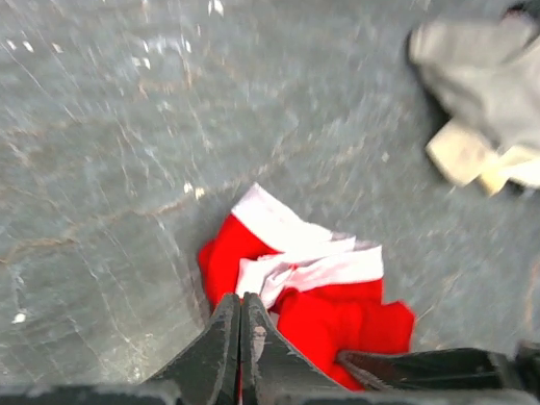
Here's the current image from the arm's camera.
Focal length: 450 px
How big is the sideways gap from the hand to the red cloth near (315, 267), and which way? 4.0 centimetres to the right to line up with the red cloth near (315, 267).
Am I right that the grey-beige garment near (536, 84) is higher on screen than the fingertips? Yes.
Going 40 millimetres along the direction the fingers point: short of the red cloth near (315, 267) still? Yes.
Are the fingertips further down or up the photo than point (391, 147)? In the photo, the fingertips appear further down.
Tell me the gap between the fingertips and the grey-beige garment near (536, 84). Around 35.5 centimetres, I'd say.
